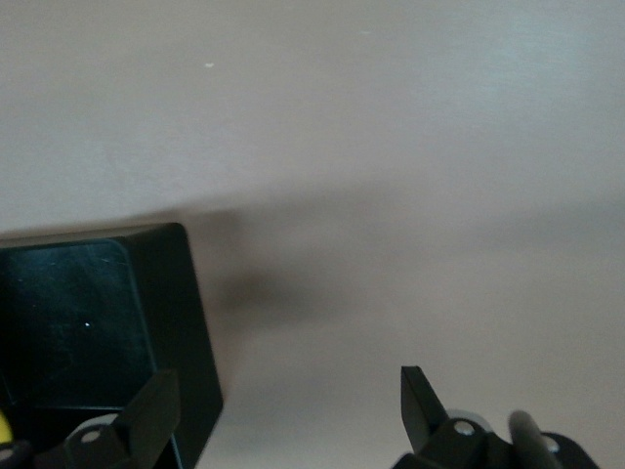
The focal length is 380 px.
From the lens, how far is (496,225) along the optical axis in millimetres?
319

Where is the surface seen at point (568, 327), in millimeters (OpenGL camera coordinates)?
(222, -80, -327)

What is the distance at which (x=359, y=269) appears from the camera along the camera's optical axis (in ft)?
1.16

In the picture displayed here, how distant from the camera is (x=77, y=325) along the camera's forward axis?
39.6 centimetres

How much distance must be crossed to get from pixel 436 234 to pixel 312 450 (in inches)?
10.81

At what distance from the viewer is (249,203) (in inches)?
14.17

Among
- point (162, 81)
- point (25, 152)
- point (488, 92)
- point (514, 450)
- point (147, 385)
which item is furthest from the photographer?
point (25, 152)

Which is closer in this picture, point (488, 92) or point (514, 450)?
point (514, 450)

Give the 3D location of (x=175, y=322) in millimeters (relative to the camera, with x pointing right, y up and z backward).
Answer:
(-122, -76, -330)

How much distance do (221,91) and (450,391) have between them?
355mm

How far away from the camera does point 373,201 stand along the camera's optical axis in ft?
1.10

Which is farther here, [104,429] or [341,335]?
[341,335]

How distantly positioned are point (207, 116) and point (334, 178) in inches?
5.16

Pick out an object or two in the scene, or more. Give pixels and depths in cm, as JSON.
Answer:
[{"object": "box", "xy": [185, 322], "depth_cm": 34.9}]

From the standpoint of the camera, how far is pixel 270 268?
1.218ft

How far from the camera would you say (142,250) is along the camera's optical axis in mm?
290

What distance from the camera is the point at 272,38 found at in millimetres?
320

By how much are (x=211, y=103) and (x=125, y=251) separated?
0.513 ft
